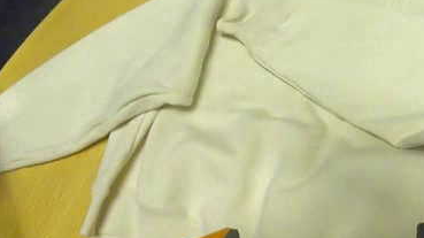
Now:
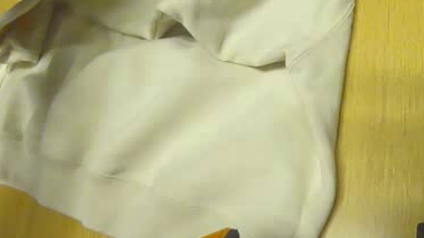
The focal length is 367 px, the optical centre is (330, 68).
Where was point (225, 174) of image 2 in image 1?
out of view
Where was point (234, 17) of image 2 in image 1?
out of view
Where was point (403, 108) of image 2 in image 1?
out of view
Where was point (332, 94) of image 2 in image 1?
out of view
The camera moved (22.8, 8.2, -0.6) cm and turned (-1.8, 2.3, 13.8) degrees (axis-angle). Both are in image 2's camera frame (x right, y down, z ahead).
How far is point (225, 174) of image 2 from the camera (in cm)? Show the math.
Match in image 1: out of view, so can't triangulate
Estimated depth ≈ 23.5 cm
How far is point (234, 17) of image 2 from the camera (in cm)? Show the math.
Match in image 1: out of view, so can't triangulate
Estimated depth ≈ 30.2 cm
